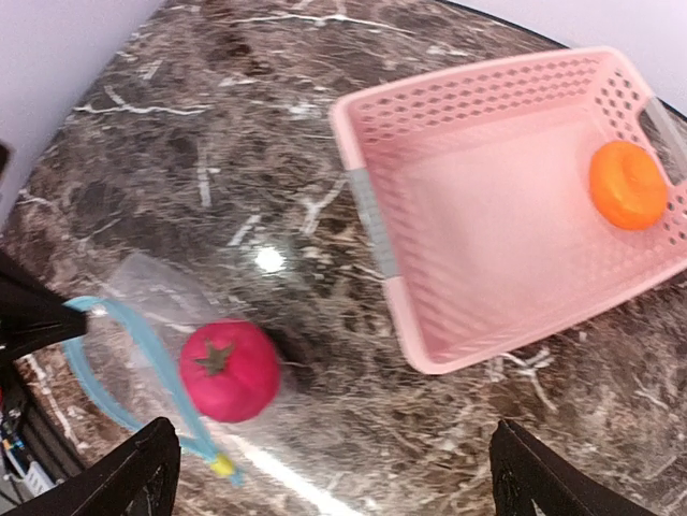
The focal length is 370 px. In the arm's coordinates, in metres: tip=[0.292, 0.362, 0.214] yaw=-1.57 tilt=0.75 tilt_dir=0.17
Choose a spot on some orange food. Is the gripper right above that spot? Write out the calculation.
Orange food: at (628, 186)
Where the gripper would land: (372, 393)
Offset right in the picture: about 0.226 m
Offset up in the picture: about 0.148 m
Picture right, in the arm's axes = (cos(yaw), sin(yaw)) = (cos(-1.57), sin(-1.57)) = (0.001, -1.000)
Picture up, in the arm's axes = (-sin(yaw), cos(yaw)) = (1.000, 0.001)
Move = offset right * picture right + offset up * picture up = 0.226 * (0.001, -1.000) + 0.148 * (1.000, 0.001) = (0.148, -0.226) m
Target = tip + move = (0.292, 0.362) + (0.148, -0.226) = (0.440, 0.136) m
Distance to move = sqrt(0.148^2 + (-0.226)^2) = 0.270 m
Lined up (within 0.02 m)? 0.270 >= 0.02, so no
